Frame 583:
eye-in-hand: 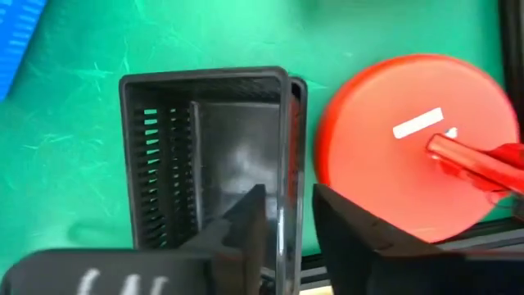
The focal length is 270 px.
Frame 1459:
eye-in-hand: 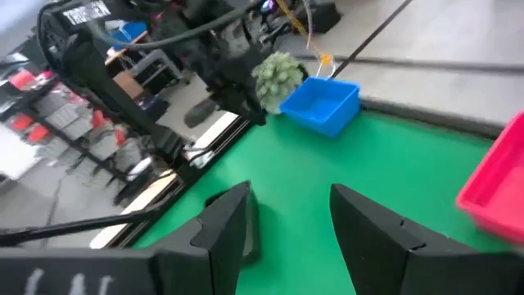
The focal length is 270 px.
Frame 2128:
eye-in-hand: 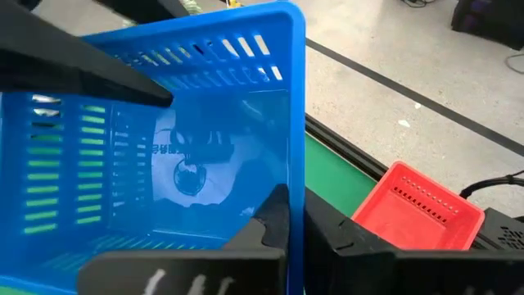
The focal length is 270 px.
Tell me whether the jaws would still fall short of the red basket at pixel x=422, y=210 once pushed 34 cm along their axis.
nope

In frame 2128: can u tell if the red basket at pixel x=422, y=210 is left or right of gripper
right

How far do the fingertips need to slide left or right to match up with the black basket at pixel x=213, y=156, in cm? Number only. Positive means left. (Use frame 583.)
5.2

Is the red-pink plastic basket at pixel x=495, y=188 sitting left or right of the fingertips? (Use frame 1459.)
right

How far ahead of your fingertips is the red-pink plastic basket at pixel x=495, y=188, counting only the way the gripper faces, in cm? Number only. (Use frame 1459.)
19.2

